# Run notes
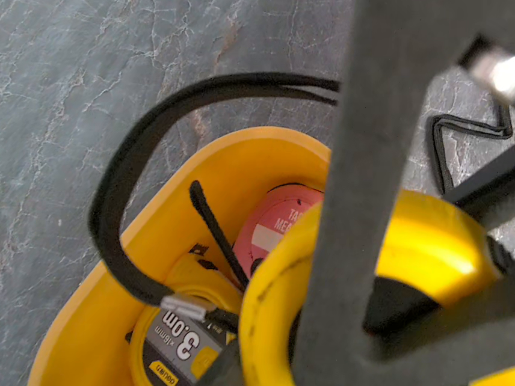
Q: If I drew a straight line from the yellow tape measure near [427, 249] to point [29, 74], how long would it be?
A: 13.4 inches
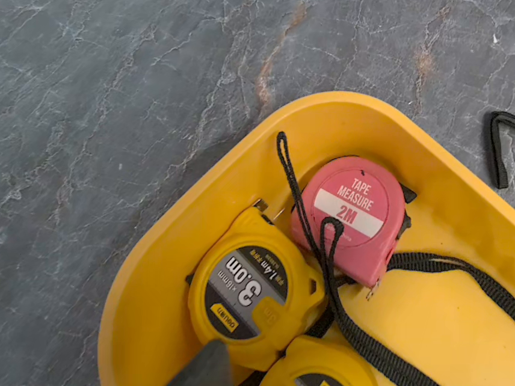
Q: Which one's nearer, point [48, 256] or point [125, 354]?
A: Point [125, 354]
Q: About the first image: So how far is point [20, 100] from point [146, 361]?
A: 8.1 inches
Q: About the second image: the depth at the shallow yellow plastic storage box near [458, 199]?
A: 7.1 inches
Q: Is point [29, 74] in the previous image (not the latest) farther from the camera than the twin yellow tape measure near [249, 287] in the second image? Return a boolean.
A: True
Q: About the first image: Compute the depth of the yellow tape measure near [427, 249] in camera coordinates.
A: 2.5 inches
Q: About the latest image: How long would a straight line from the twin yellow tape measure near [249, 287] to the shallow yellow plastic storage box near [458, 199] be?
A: 4.3 inches
